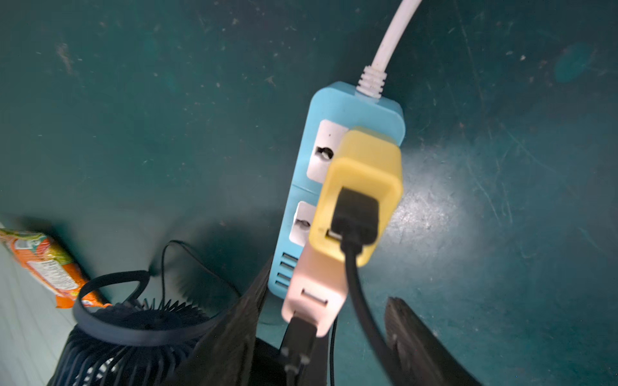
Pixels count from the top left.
Describe the move, relative to the hand, that would put the fingertips at the light-blue power strip at (340, 105).

right by 0.011 metres, then up by 0.075 metres, then forward by 0.043 metres

Along the hand's own axes, what displacement gets it to the blocky plastic yellow adapter at (365, 165)?

right by 0.019 metres, then up by 0.058 metres, then forward by 0.015 metres

How far does the round black plastic fan at (127, 346) sit from the gripper fingertips?

0.212 metres

